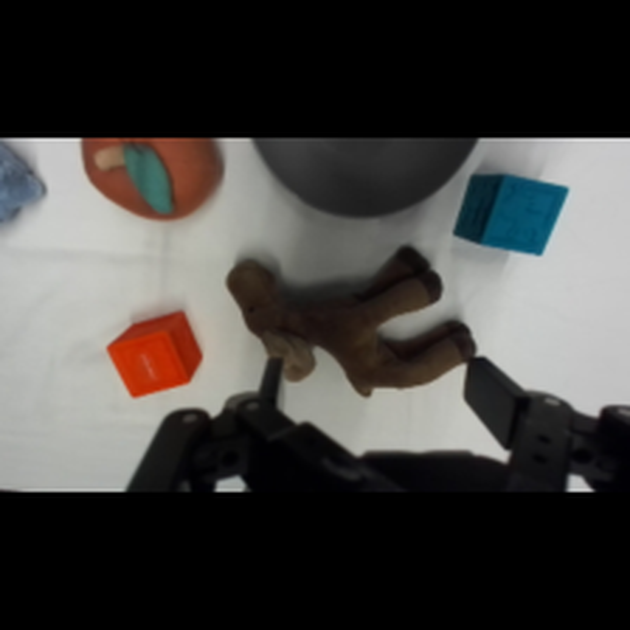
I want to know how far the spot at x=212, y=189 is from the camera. The camera sees the spot at x=212, y=189 at a depth of 0.288 meters.
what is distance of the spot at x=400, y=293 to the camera In camera coordinates, the spot at x=400, y=293 has a depth of 0.303 meters.
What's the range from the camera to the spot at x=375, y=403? The depth of the spot at x=375, y=403 is 0.397 meters.
